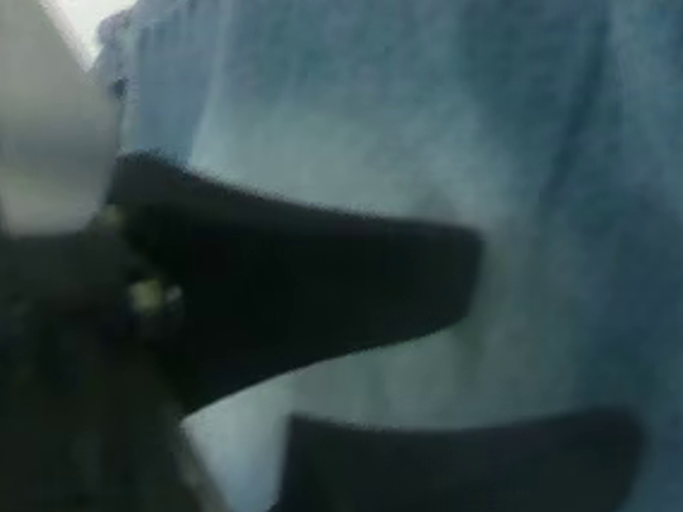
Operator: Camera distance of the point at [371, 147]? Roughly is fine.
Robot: From the viewpoint of this photo, the point at [371, 147] is 32 cm away.
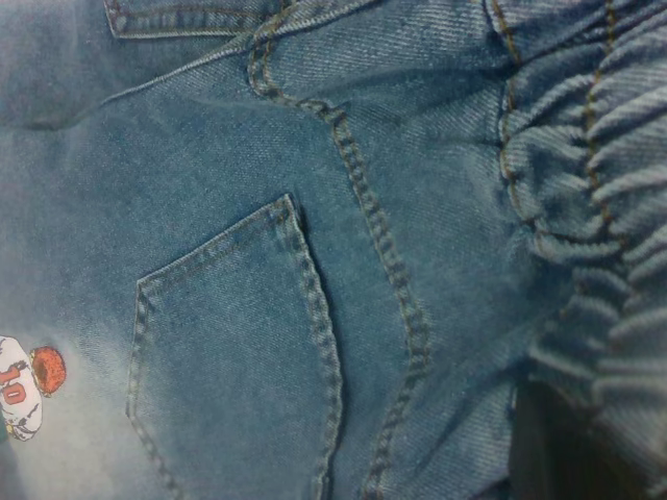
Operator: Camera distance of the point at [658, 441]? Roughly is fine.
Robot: From the viewpoint of this photo, the point at [658, 441] is 11 cm away.
